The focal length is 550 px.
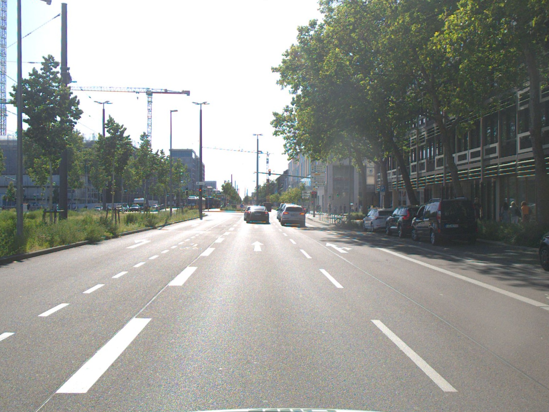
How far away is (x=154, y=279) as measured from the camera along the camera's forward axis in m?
10.7

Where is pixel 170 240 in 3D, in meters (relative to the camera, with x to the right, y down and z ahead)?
(-4.06, 1.28, 21.61)

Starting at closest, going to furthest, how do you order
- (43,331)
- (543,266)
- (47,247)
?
(43,331) < (543,266) < (47,247)

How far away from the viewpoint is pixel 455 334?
6.64 metres

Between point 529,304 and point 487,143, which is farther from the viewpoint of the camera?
point 487,143

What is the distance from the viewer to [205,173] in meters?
74.6

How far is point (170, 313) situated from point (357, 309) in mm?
2675

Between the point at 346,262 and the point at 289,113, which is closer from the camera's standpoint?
the point at 346,262

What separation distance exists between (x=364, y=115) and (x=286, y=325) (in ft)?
81.8

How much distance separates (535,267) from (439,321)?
860 cm

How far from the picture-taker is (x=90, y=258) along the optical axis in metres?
14.3

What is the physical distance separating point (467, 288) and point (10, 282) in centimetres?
839

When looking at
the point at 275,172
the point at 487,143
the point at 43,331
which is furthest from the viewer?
the point at 275,172

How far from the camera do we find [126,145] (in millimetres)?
29563

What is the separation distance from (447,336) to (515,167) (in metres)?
30.8

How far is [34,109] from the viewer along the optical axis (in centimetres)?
1936

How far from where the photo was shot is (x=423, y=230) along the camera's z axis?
24631 mm

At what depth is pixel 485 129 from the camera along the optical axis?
39.2 metres

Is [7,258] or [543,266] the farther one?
[543,266]

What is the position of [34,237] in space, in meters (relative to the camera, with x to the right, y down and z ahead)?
(-7.20, 0.90, 16.47)

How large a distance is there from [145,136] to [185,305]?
107 ft

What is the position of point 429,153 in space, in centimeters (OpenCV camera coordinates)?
(1503, -486, 5418)

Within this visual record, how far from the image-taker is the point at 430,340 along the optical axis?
6.35 m
